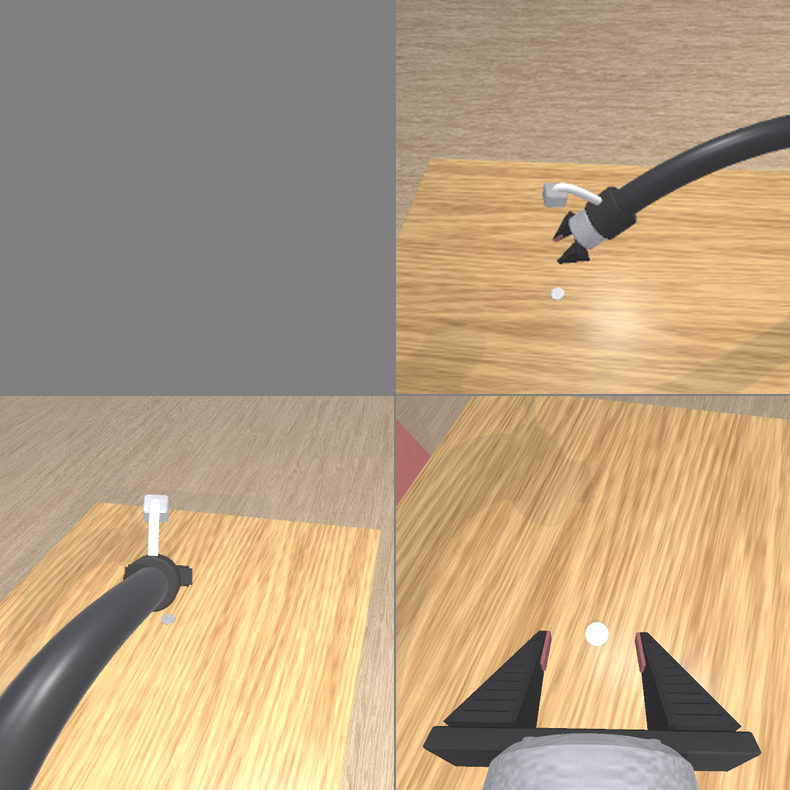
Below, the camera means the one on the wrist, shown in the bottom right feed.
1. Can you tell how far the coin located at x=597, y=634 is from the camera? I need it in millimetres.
225 millimetres
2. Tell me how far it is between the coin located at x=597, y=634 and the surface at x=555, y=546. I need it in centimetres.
12.0 centimetres
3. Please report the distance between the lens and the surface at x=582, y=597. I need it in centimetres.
24.1 centimetres
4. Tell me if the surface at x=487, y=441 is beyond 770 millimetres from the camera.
No
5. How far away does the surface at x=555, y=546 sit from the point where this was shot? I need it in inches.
10.4 inches
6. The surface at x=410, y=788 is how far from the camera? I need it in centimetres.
20.4 centimetres
